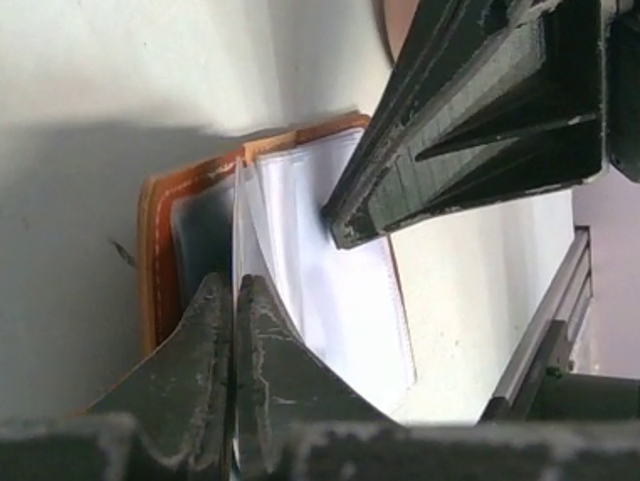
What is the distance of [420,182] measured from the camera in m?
0.212

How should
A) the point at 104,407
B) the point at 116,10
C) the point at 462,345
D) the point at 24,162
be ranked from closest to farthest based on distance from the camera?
the point at 104,407 < the point at 24,162 < the point at 116,10 < the point at 462,345

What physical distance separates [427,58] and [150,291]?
0.099m

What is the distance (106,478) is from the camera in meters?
0.033

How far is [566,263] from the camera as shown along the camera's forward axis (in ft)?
2.196

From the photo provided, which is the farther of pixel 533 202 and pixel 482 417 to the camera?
pixel 533 202

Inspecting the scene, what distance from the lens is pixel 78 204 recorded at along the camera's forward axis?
14.0cm

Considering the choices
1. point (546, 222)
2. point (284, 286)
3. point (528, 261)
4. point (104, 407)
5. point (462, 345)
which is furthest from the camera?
point (546, 222)

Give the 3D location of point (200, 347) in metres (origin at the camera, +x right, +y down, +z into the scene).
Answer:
(-0.017, 0.015, 0.101)

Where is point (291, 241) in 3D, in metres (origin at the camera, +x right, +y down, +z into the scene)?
(-0.009, 0.000, 0.208)

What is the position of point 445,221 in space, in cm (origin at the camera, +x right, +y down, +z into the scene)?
(6.0, -1.0, 35.9)

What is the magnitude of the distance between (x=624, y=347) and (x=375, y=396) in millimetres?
630

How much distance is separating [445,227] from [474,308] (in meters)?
0.063

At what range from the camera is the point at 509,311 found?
474 millimetres

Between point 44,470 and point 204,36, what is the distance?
160 millimetres

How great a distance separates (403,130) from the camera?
0.650 feet

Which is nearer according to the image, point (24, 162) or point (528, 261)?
point (24, 162)

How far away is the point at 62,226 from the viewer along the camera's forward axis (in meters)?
0.137

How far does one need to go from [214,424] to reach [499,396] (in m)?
0.401

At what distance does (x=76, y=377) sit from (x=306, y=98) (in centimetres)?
12.2

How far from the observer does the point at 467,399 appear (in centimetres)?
38.8

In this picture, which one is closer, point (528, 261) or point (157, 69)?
point (157, 69)

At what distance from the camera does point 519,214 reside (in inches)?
19.92
